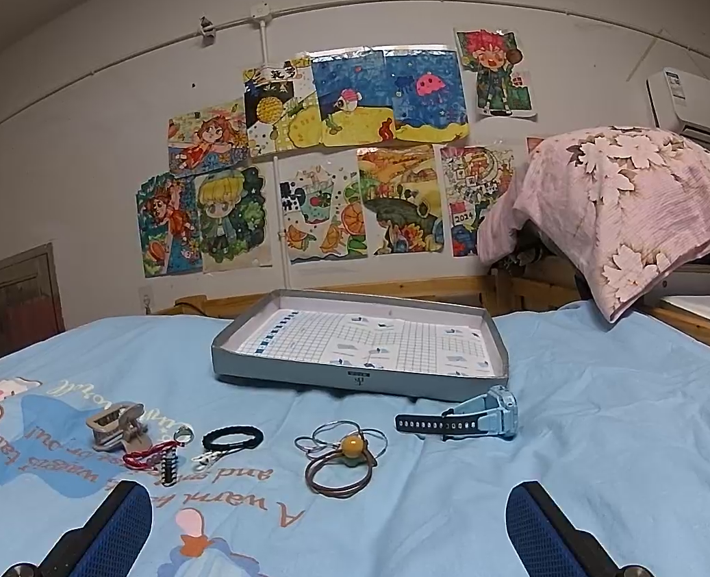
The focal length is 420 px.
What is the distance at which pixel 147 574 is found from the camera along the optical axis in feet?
0.56

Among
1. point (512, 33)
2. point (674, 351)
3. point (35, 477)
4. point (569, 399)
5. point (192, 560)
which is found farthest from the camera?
point (512, 33)

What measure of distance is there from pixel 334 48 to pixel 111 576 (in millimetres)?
1589

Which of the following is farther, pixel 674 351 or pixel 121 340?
pixel 121 340

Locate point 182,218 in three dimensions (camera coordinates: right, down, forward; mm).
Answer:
(-614, -272, 1429)

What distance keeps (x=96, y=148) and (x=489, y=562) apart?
1.82 meters

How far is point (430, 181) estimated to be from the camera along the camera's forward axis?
1.38 m

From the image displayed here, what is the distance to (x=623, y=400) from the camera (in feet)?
1.03

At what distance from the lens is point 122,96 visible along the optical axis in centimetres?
139.6

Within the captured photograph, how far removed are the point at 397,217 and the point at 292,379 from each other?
1.01 metres

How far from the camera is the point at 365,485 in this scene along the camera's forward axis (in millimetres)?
287

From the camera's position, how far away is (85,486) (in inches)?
9.89

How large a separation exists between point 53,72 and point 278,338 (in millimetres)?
1867

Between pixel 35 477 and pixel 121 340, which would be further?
pixel 121 340

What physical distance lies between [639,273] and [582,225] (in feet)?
0.49

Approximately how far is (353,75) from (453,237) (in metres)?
0.67

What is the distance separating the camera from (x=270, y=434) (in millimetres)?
380

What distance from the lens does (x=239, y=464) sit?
12.39 inches

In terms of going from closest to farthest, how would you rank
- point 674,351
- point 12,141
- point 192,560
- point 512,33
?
1. point 192,560
2. point 674,351
3. point 512,33
4. point 12,141

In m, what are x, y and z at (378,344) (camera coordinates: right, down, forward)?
(0.033, 0.077, 0.585)

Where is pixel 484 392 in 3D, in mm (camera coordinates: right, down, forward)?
(142, 108, 434)

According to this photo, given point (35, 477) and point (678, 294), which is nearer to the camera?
point (35, 477)

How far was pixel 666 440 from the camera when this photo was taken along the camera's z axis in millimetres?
231
